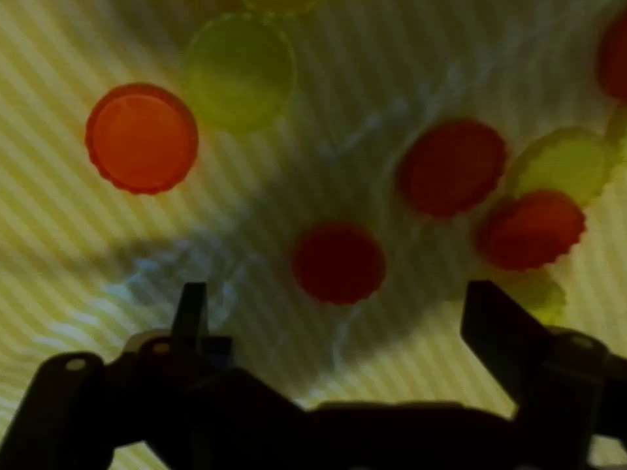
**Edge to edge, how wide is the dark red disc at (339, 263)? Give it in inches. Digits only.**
1.3

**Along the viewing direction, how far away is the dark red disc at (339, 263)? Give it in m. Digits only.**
0.165

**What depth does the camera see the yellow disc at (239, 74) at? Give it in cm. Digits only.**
13.2

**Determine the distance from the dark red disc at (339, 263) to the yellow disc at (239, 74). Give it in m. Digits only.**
0.072

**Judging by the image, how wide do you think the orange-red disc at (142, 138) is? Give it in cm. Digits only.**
3.2

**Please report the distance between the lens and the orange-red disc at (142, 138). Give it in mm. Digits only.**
140

